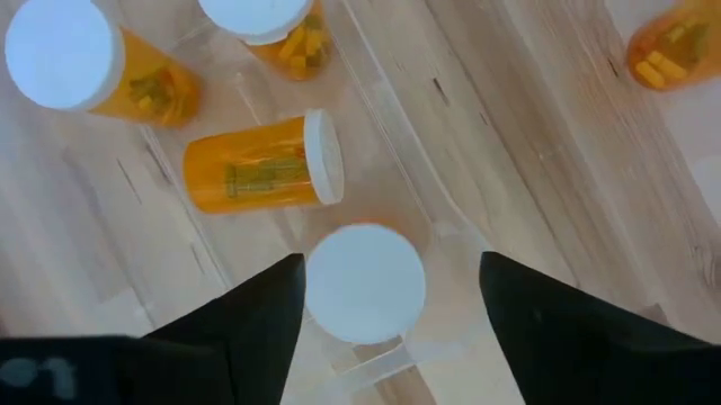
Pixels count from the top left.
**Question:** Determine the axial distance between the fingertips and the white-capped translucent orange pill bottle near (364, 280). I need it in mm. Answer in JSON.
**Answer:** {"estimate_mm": 19}

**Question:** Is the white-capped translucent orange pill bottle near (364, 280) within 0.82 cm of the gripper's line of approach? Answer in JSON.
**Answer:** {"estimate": false}

